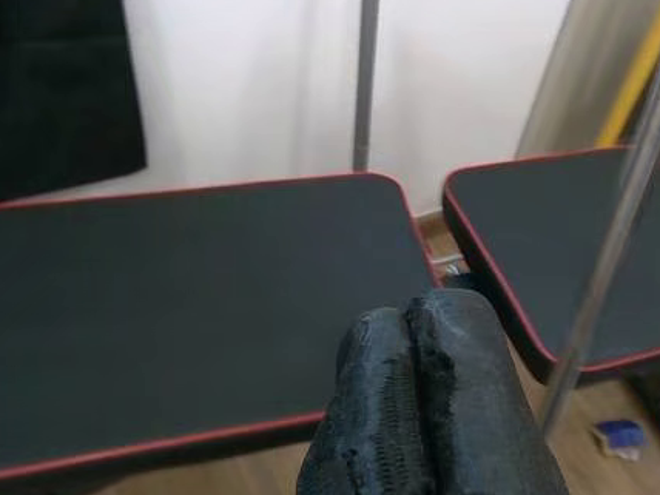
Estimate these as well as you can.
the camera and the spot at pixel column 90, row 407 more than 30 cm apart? Yes.
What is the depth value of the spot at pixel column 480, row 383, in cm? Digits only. 7.2
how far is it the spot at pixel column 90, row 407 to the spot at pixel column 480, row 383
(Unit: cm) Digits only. 48.5
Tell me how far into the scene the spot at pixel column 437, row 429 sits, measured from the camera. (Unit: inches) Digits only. 2.7
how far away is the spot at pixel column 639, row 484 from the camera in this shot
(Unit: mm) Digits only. 951
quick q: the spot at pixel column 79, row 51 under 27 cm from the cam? No.
